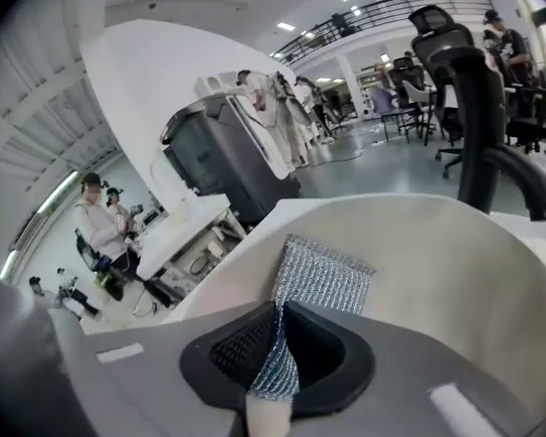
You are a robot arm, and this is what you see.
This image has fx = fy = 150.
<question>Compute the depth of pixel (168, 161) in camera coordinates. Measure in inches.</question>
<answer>40.9</answer>
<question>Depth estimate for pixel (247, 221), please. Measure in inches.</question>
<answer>45.7</answer>
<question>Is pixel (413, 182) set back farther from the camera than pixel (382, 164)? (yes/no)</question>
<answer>no</answer>
